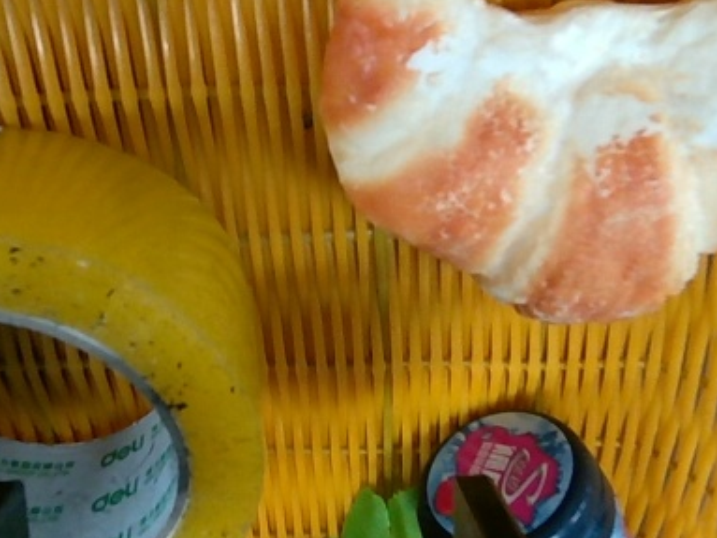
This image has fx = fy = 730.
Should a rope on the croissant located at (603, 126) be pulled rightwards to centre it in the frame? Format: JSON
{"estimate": "no"}
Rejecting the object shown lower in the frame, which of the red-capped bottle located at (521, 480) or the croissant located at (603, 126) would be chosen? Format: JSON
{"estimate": "the croissant"}
